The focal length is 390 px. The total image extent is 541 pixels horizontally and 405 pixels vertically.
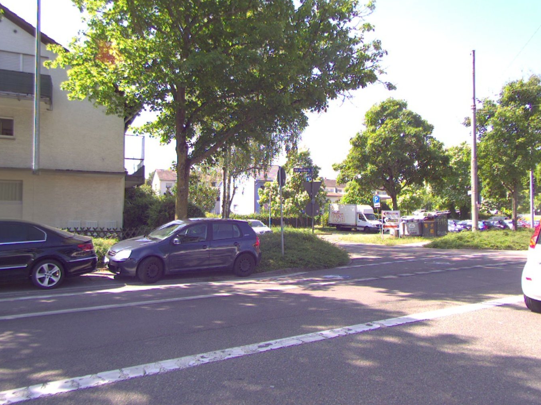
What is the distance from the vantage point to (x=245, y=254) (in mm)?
10677

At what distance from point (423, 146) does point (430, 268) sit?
1965 centimetres

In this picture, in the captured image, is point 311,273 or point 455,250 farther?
point 455,250

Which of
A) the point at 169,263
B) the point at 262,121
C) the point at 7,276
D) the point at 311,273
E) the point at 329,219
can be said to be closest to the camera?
the point at 7,276

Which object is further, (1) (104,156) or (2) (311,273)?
(1) (104,156)

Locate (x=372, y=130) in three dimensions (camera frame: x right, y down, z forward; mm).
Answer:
(7396, -5086, 29525)

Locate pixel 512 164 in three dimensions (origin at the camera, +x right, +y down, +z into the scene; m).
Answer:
(13.68, -2.07, 23.67)

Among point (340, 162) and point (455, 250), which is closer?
point (455, 250)

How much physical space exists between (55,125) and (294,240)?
11535 mm

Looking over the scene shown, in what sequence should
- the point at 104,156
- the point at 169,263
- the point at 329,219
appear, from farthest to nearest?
1. the point at 329,219
2. the point at 104,156
3. the point at 169,263

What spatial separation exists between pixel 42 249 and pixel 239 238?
4.70 m

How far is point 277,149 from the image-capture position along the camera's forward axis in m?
23.2

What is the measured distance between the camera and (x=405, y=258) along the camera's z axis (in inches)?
561

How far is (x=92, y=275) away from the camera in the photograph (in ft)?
30.6

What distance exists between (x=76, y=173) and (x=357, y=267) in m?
12.8

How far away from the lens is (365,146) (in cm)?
2747

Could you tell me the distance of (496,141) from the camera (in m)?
23.5

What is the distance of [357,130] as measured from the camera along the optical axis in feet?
93.6

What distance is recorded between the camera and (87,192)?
17195 mm

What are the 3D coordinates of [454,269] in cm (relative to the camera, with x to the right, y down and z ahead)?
(491, 174, 1102)

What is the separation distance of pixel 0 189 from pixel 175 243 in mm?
11036

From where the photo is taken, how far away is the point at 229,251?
33.6ft

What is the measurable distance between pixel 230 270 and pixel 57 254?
445 centimetres
